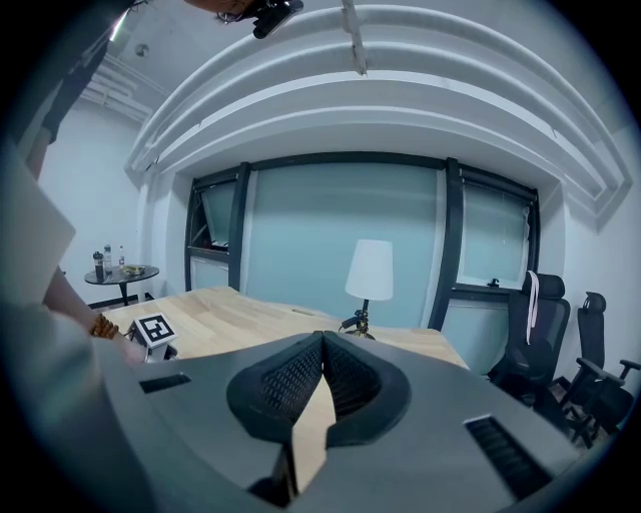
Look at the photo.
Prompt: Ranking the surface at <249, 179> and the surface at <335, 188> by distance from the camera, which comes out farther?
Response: the surface at <249, 179>

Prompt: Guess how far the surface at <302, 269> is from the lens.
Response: 115 cm

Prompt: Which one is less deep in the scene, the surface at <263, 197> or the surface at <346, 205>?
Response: the surface at <346, 205>

